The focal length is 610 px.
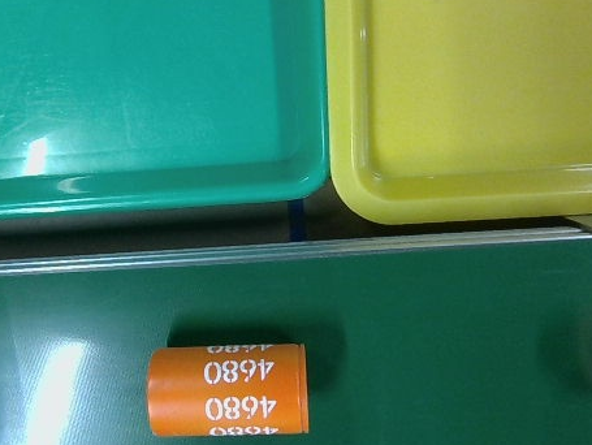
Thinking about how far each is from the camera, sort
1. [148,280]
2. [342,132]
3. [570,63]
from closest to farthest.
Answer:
[148,280]
[342,132]
[570,63]

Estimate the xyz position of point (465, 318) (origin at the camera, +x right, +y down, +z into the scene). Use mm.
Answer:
(90, 51, 326)

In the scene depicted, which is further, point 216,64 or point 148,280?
point 216,64

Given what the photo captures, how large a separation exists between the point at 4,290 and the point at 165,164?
119 millimetres

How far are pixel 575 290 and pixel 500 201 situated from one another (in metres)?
0.063

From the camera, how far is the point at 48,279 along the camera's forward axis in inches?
12.50

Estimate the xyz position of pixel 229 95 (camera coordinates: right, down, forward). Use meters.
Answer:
(-0.040, -0.076, 0.364)

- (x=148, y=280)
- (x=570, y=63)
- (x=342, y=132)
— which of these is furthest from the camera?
(x=570, y=63)

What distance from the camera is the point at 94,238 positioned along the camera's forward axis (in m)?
0.383

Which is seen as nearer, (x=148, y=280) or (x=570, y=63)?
(x=148, y=280)

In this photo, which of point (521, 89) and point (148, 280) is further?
point (521, 89)

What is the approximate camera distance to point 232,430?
0.300 m

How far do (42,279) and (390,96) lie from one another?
0.735ft

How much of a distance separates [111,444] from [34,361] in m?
0.065

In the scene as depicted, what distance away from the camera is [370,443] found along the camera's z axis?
1.114 ft

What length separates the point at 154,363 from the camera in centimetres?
30.3

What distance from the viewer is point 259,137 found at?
370 millimetres

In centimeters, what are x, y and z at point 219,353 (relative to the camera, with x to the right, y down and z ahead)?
(-3.9, 6.7, 30.7)

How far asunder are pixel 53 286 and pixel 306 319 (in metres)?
0.137

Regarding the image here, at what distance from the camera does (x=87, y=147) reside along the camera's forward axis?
14.52 inches

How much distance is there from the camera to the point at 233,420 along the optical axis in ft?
0.973

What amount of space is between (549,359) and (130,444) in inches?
9.36

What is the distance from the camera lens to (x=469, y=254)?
31.9cm
